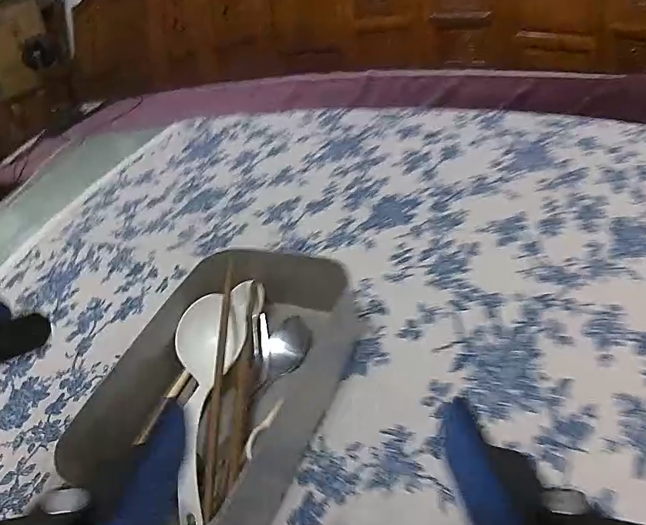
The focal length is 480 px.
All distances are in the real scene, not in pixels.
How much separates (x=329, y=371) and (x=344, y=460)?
0.056m

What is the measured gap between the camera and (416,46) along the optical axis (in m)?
1.176

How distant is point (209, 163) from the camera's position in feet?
2.090

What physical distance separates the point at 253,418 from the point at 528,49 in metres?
1.155

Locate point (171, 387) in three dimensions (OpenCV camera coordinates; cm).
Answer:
(-11.0, 9.0, 32.4)

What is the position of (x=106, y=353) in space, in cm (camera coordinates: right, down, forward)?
(-18.3, 7.5, 36.8)

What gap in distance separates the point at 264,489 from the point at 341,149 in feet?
1.462

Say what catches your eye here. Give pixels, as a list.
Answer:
- shiny metal spoon (291, 348)

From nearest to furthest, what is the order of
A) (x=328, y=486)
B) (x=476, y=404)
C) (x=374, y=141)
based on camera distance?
1. (x=328, y=486)
2. (x=476, y=404)
3. (x=374, y=141)

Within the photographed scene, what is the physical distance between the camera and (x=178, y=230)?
50.1cm

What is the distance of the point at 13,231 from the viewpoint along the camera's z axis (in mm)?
637

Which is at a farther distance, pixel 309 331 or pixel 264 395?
pixel 309 331

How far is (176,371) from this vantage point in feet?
1.086

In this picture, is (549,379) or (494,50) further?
(494,50)

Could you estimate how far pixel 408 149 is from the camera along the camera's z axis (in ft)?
1.810

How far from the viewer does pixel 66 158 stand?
831mm

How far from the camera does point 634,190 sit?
412 millimetres

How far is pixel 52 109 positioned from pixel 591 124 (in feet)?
6.183
